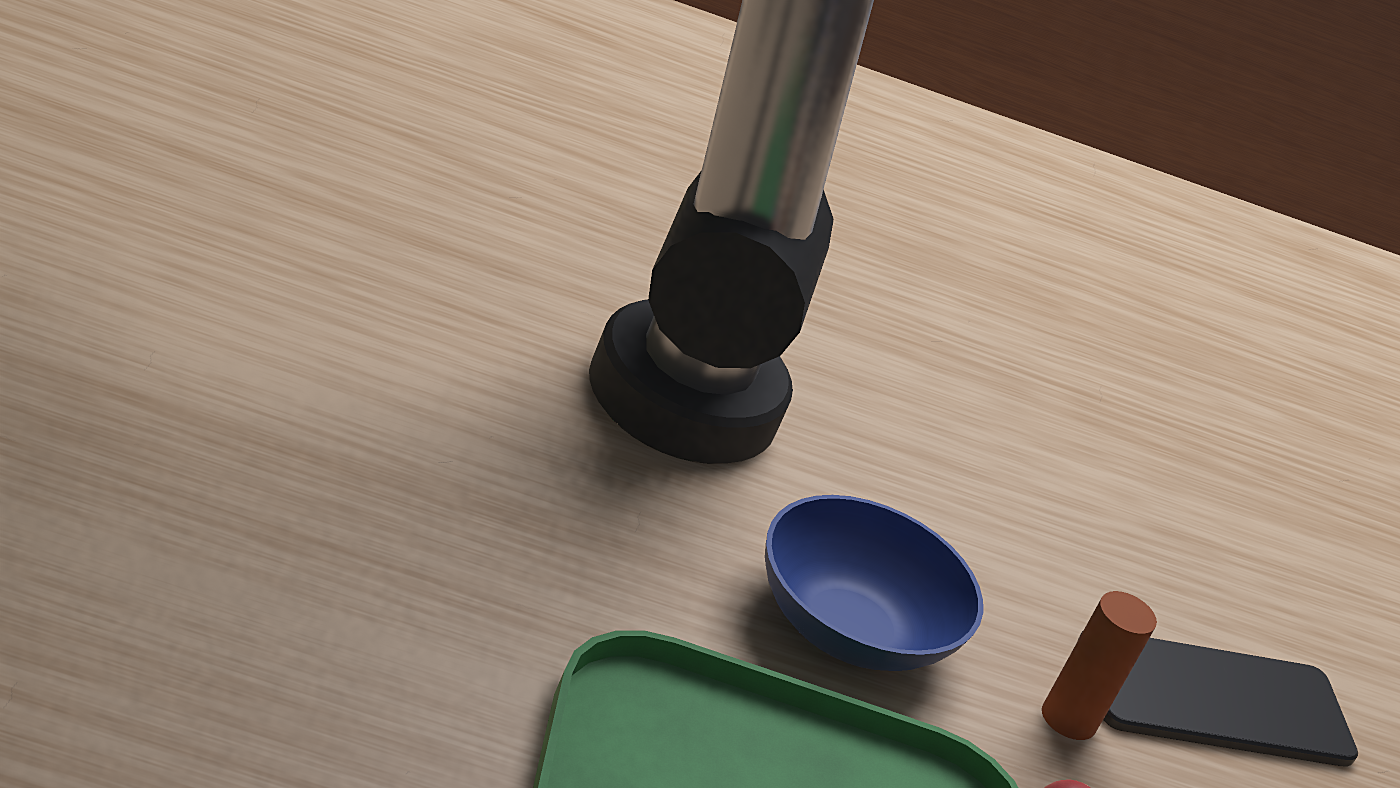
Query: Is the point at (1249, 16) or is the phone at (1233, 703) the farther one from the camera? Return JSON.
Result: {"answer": "point at (1249, 16)"}
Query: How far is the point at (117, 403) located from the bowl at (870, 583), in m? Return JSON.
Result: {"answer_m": 0.42}
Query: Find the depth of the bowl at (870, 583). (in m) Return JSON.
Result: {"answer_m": 1.74}
